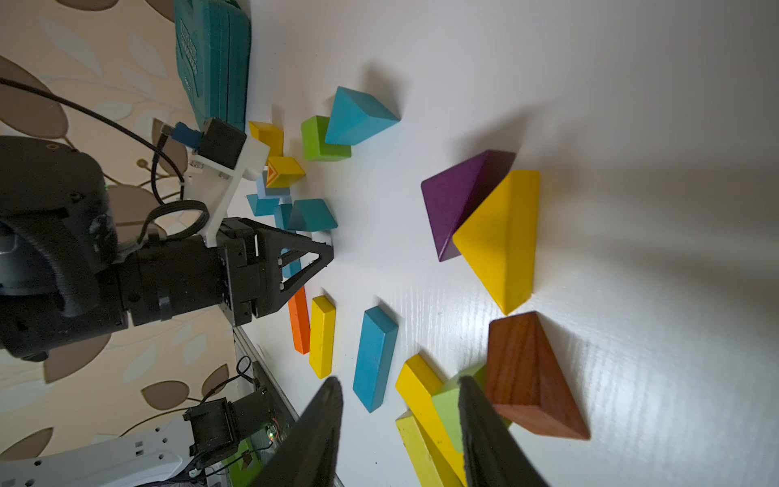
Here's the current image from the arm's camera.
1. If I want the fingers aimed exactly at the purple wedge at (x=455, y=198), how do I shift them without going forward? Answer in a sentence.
Lining the jaws up with the purple wedge at (x=455, y=198) requires a translation of 2.7 cm right and 4.7 cm up.
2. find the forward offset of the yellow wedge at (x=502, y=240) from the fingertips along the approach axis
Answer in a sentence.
Along the tool axis, the yellow wedge at (x=502, y=240) sits beyond the tool tip by 4.0 cm.
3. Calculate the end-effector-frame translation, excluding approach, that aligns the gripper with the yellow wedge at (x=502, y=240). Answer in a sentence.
To center the yellow wedge at (x=502, y=240) on the tool axis, the gripper moves 4.4 cm right and 3.6 cm up.
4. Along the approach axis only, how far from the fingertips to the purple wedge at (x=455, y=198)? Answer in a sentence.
In the gripper's forward direction, the gap from the tips to the purple wedge at (x=455, y=198) measures 5.9 cm.
